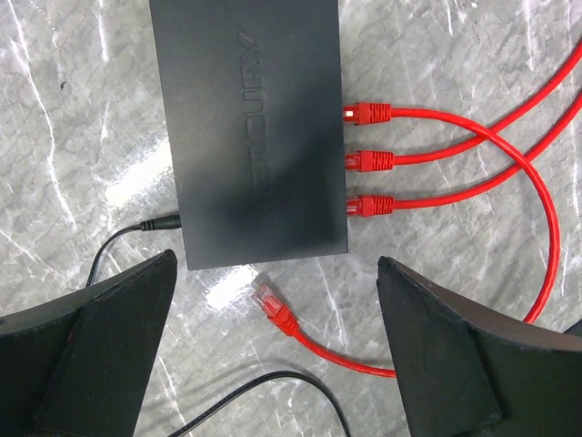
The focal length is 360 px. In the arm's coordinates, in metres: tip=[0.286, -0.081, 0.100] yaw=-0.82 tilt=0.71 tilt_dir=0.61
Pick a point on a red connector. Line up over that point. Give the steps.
Red connector: pixel (358, 114)
Where the gripper would land: (267, 230)
Error right in the picture ≈ 0.056 m
Error up in the picture ≈ 0.070 m
Picture right, in the arm's axes = (cos(yaw), sin(yaw)) = (cos(-0.82), sin(-0.82)) = (0.682, -0.731)
Picture up, in the arm's axes = (-sin(yaw), cos(yaw)) = (0.731, 0.682)
Move = error right × picture right + error up × picture up = 0.056 × (0.682, -0.731) + 0.070 × (0.731, 0.682) = (0.089, 0.007) m
Target = tip + move = (0.286, -0.081) + (0.089, 0.007) = (0.375, -0.074) m
Distance to move = √(0.089² + 0.007²) = 0.089 m
Lined up before moving (within 0.02 m)? 0.089 ≥ 0.02, so no
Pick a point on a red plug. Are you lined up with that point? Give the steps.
Red plug: pixel (365, 161)
Where the gripper would land: (267, 230)
Error right in the picture ≈ 0.062 m
Error up in the picture ≈ 0.041 m
Picture right, in the arm's axes = (cos(yaw), sin(yaw)) = (cos(-0.82), sin(-0.82)) = (0.682, -0.731)
Picture up, in the arm's axes = (-sin(yaw), cos(yaw)) = (0.731, 0.682)
Move = error right × picture right + error up × picture up = 0.062 × (0.682, -0.731) + 0.041 × (0.731, 0.682) = (0.072, -0.017) m
Target = tip + move = (0.286, -0.081) + (0.072, -0.017) = (0.358, -0.098) m
Distance to move = √(0.072² + (-0.017)²) = 0.074 m
Lined up (within 0.02 m)? 0.074 ≥ 0.02, so no
